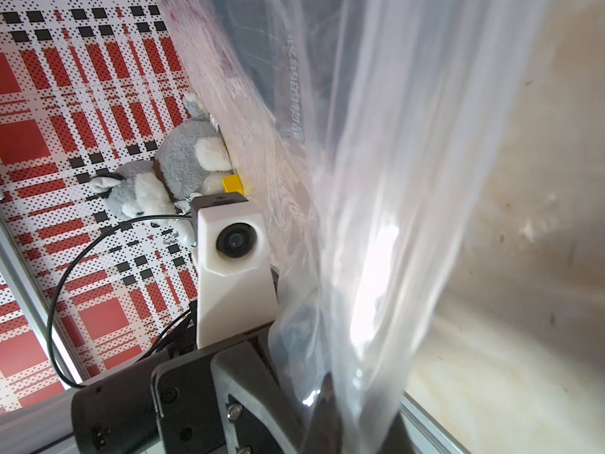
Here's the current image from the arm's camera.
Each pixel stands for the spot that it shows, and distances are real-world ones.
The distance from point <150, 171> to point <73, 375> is 18.1 inches.
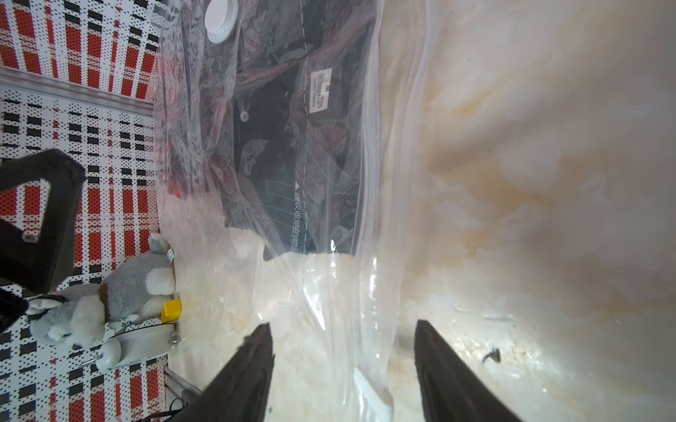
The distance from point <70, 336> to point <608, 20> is 30.5 inches.
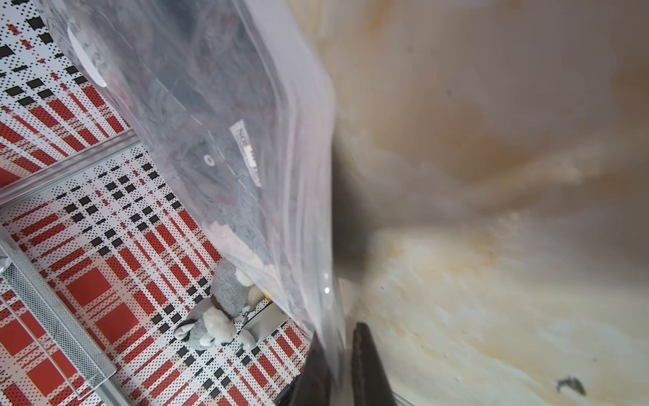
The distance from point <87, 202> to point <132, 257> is 7.2 inches.
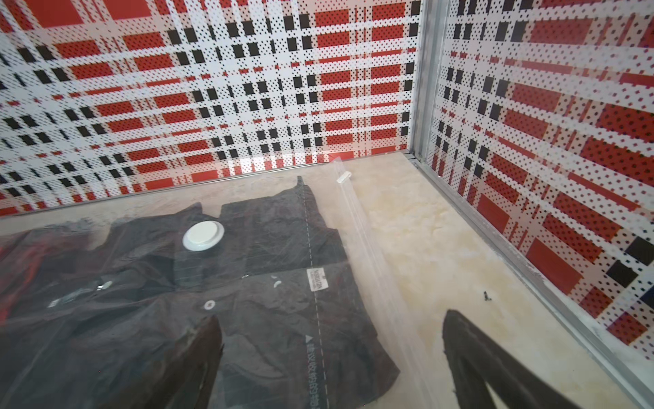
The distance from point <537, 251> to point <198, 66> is 26.3 inches.
